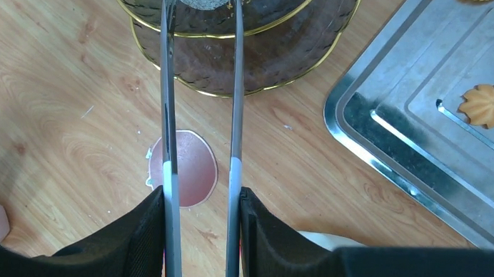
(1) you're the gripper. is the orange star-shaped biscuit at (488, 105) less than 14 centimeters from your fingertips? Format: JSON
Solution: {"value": false}
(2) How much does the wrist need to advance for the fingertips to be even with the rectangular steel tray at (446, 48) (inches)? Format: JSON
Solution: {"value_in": 7.6}
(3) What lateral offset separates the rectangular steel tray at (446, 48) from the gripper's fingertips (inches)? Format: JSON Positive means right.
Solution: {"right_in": 9.1}
